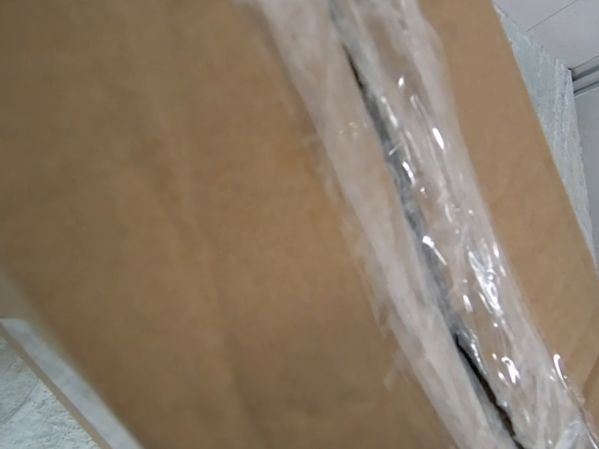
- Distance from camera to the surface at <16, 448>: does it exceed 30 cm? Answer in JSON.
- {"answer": false}
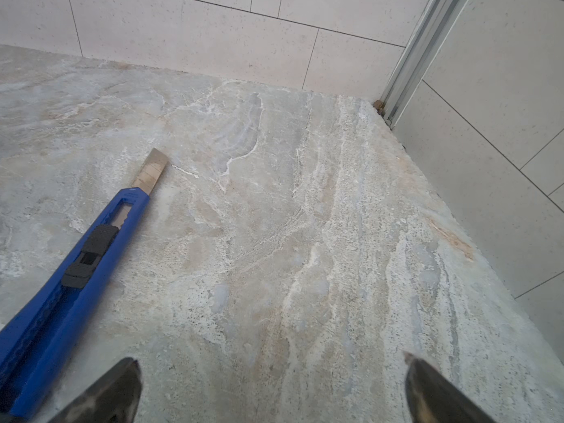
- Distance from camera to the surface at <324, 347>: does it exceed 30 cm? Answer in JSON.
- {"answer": false}
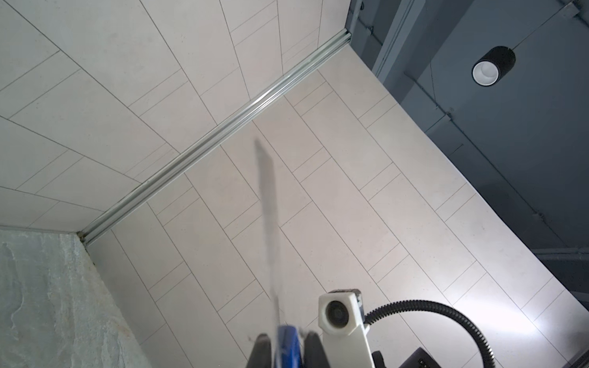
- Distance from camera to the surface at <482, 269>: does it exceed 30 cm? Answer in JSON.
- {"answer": true}
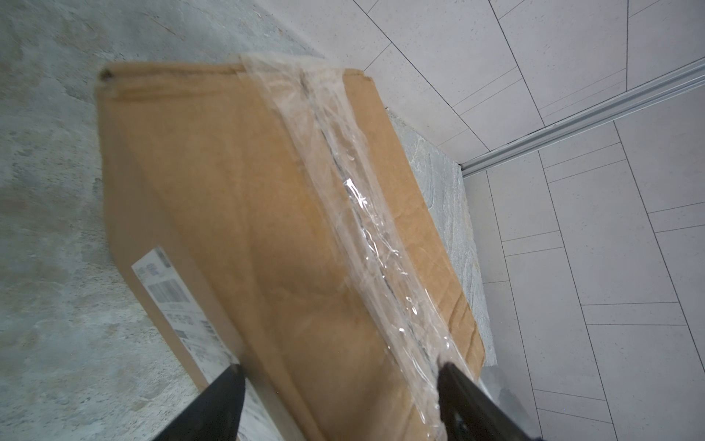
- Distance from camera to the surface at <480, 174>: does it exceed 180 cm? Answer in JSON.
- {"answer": false}
